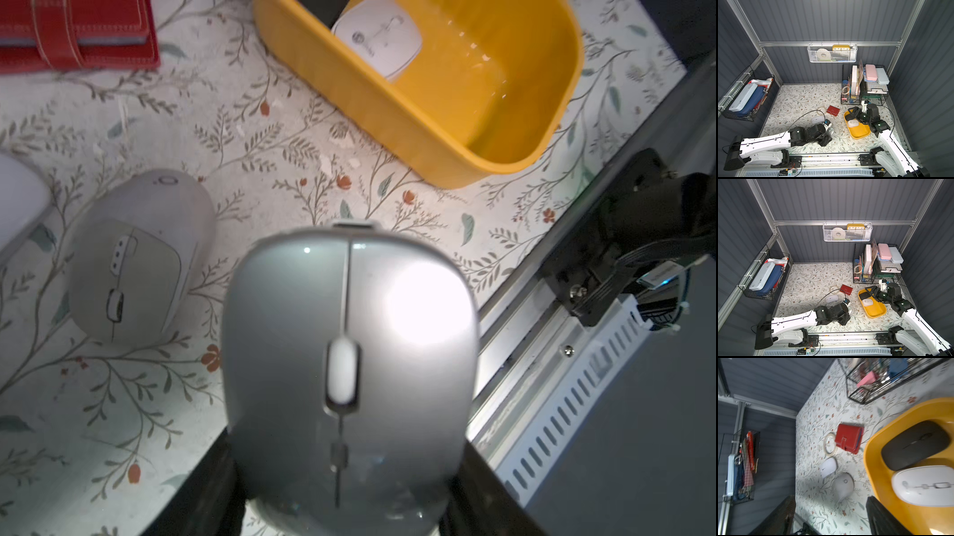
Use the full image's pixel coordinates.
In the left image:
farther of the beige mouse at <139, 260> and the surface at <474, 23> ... the surface at <474, 23>
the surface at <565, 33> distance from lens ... 243 mm
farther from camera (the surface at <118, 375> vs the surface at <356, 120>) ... the surface at <356, 120>
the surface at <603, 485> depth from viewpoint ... 278 mm
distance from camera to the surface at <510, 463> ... 253 mm
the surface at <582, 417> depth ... 280 mm
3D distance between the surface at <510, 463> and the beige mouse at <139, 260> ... 301 mm
